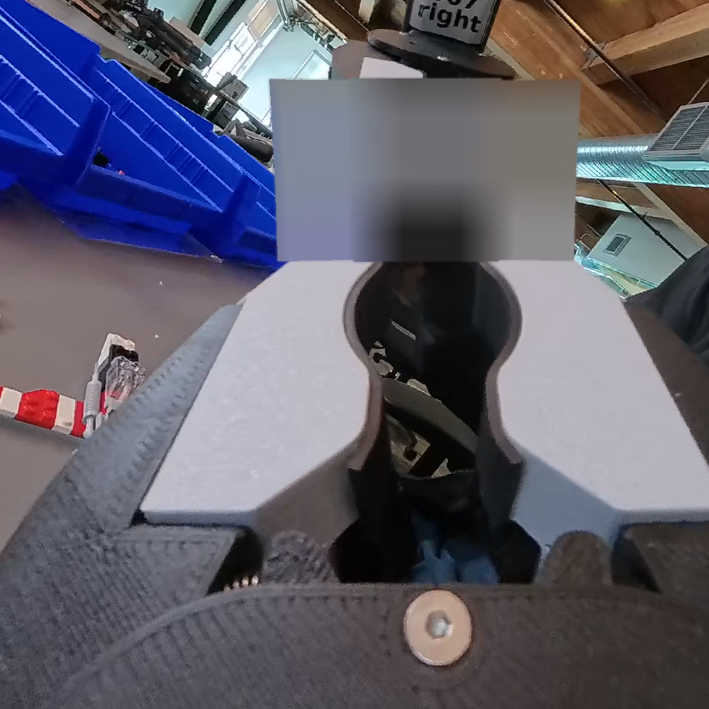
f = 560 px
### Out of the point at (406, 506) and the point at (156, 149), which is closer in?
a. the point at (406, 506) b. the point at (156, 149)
a.

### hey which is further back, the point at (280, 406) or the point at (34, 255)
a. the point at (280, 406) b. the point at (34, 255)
b.

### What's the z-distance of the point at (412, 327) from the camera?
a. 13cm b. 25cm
b.

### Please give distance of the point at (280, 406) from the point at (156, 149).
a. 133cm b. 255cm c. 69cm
c.

